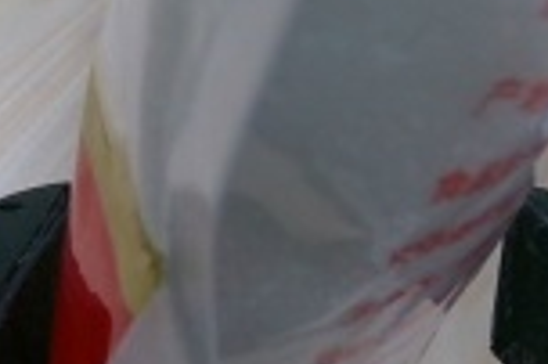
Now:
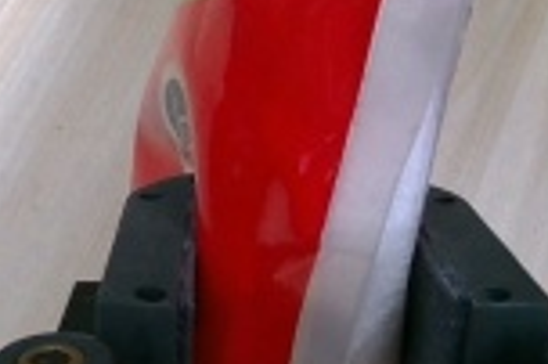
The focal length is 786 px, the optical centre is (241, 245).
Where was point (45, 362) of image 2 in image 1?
on the gripper
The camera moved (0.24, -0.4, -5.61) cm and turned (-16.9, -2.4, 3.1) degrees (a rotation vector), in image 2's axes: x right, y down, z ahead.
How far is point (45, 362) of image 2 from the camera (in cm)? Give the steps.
Same point in image 1: it moves with the camera, so can't triangulate
Estimated depth ≈ 7.9 cm
